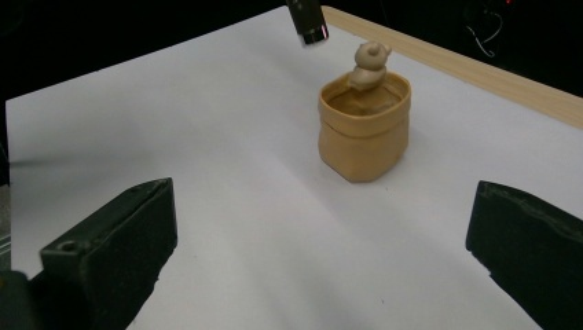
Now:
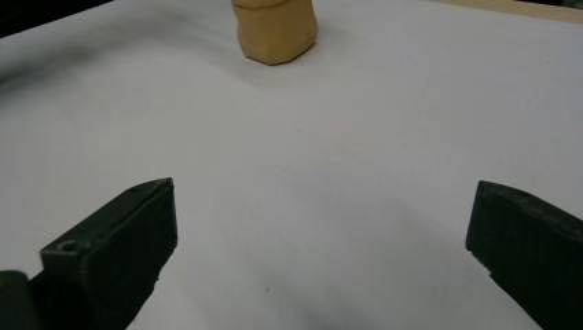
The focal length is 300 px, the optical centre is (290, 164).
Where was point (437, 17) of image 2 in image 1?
[548, 145]
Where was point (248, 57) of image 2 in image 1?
[326, 163]
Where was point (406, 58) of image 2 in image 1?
hidden
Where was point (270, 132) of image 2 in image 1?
[350, 294]
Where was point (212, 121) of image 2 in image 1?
[285, 257]
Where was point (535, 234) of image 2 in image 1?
on the gripper
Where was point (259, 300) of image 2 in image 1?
out of view
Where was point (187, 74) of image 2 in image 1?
[259, 173]
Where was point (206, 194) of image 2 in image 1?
out of view
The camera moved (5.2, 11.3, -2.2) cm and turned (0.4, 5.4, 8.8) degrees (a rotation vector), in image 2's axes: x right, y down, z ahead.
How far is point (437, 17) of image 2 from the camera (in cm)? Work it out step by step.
Same point in image 1: (548, 145)
Lens distortion: small
Without the rotation = (548, 145) rotated by (-0.4, -5.4, -8.8) degrees = (497, 114)
Shift in y = 114 - 17 = 97 px
Pixels from centre = 114 - 164 = -50 px
Depth = (focal length * move down - pixels from centre * move ahead) / shift = (300 * 11.3 - (-50) * (-2.2)) / 97 = (3390 - 110) / 97 = 3280 / 97 = 33.8 cm
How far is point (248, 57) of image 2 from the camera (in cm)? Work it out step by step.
Same point in image 1: (326, 163)
Lens distortion: small
Without the rotation = (326, 163) rotated by (-0.4, -5.4, -8.8) degrees = (297, 162)
Shift in y = 162 - 57 = 105 px
Pixels from centre = 162 - 164 = -2 px
Depth = (focal length * move down - pixels from centre * move ahead) / shift = (300 * 11.3 - (-2) * (-2.2)) / 105 = (3390 - 4.4) / 105 = 3385.6 / 105 = 32.2 cm
